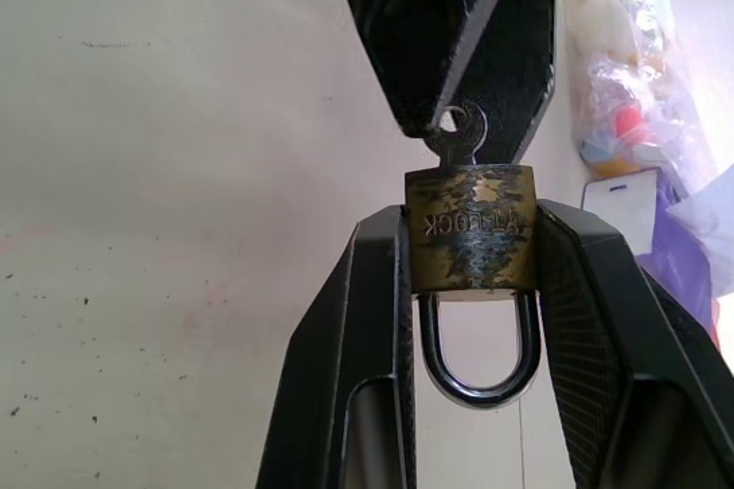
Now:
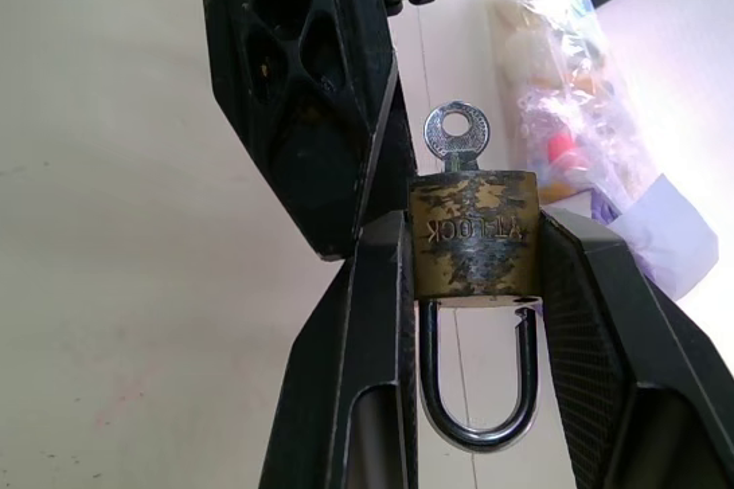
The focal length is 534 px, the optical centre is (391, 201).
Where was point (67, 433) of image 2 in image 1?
[156, 329]
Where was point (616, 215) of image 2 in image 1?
[680, 197]
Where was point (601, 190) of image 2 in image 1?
[672, 168]
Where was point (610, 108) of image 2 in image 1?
[676, 90]
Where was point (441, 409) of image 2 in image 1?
on the gripper
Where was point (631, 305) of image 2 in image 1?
on the gripper
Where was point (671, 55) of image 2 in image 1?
out of view
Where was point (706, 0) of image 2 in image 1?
out of view
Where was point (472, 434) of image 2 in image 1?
on the gripper
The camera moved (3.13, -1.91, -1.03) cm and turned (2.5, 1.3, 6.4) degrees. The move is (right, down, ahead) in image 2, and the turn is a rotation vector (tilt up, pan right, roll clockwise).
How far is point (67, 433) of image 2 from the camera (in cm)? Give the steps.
Match in image 1: (156, 329)
Lens distortion: small
Without the rotation = (156, 329) rotated by (-2.5, -1.3, -6.4) degrees = (156, 382)
Shift in x = 156 − 67 = 89 px
Pixels from centre = 156 − 391 = -235 px
Depth = (focal length × move right − pixels from centre × move ahead) / shift = (534 × 3.13 − (-235) × (-1.03)) / 89 = (1671.42 − 242.05) / 89 = 1429.37 / 89 = 16.1 cm
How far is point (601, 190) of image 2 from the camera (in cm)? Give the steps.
Match in image 1: (672, 168)
Lens distortion: small
Without the rotation = (672, 168) rotated by (-2.5, -1.3, -6.4) degrees = (652, 162)
Shift in x = 652 − 601 = 51 px
Pixels from centre = 652 − 391 = 261 px
Depth = (focal length × move right − pixels from centre × move ahead) / shift = (534 × 3.13 − 261 × (-1.03)) / 51 = (1671.42 − (-268.83)) / 51 = 1940.25 / 51 = 38.0 cm
